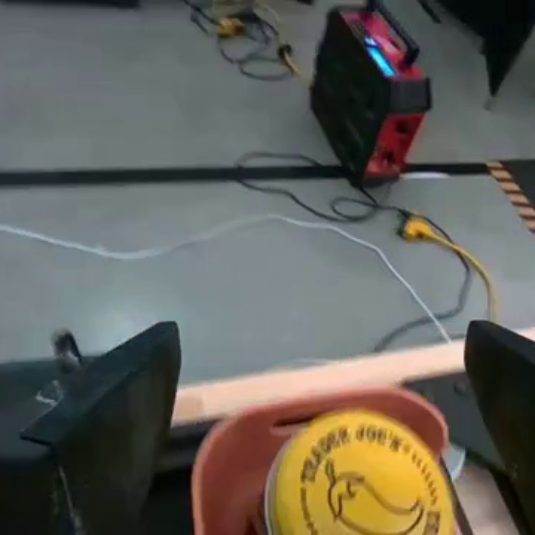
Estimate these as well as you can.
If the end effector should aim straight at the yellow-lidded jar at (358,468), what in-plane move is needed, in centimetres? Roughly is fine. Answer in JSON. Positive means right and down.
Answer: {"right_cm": 1, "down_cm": 4}
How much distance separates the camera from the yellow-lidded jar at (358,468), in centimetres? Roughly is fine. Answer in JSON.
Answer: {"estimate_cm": 13}
